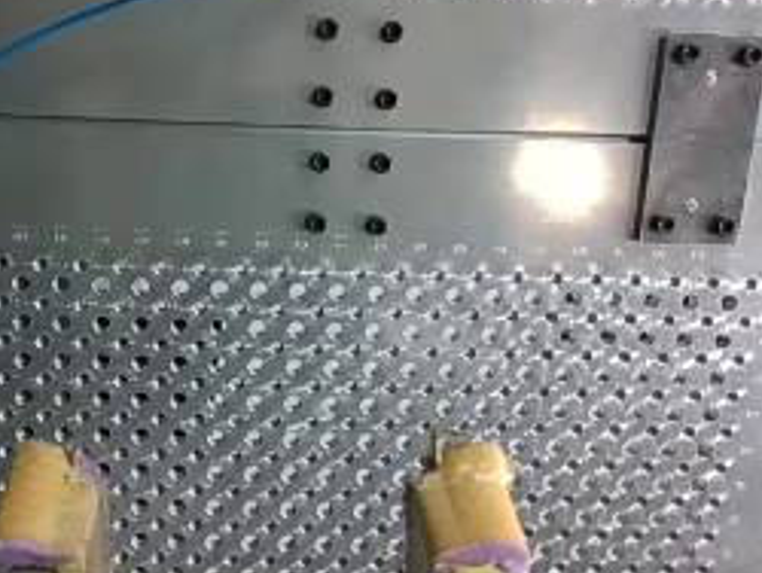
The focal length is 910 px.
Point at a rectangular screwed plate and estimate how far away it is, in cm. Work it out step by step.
Position in the image: (702, 138)
Endpoints: (687, 240), (714, 35)
Size in pixels = √((714 − 687)² + (240 − 35)²) = 207 px
Real size ≈ 9.6 cm
Depth = focal length × real size / size in pixels = 910 × 9.6 / 207 = 42.2 cm
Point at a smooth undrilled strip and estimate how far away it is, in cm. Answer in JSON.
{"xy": [56, 169], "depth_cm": 43.6}
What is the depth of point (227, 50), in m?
0.43
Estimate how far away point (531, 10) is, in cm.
42.9
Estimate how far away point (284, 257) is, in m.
0.45
